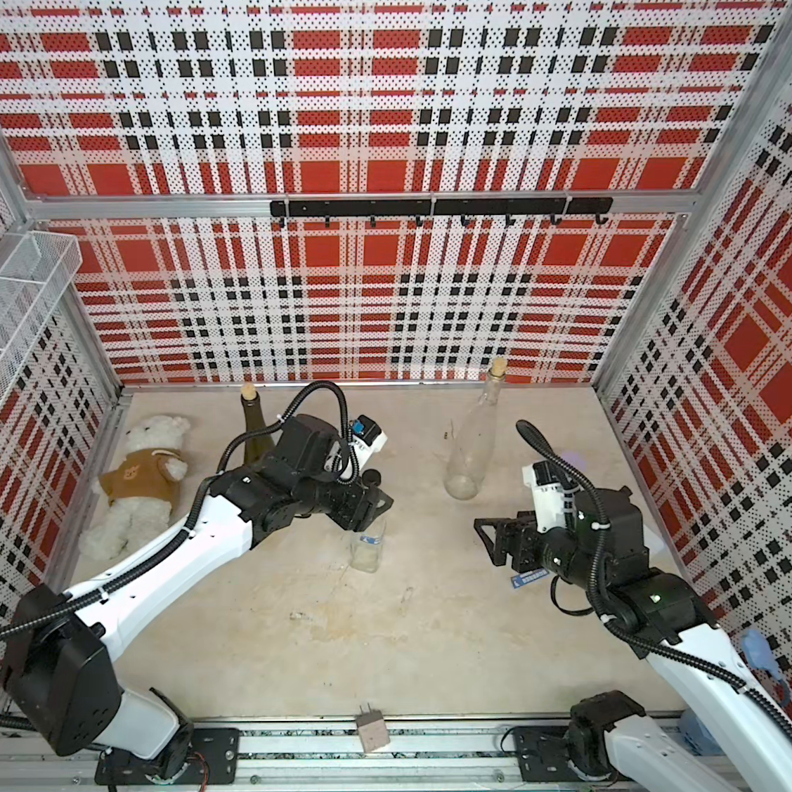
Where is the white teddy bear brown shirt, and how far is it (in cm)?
(140, 492), 97.2 cm
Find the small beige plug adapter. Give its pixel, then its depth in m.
(373, 732), 0.753 m
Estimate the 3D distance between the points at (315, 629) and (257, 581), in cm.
13.4
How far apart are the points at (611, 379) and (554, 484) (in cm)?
70.4
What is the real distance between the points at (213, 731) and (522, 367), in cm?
101.1
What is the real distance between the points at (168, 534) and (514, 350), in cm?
97.1
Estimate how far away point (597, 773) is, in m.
0.698
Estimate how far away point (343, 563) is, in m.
0.947
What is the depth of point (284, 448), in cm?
60.6
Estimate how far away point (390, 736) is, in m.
0.770
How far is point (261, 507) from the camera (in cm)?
55.1
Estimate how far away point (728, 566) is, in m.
0.881
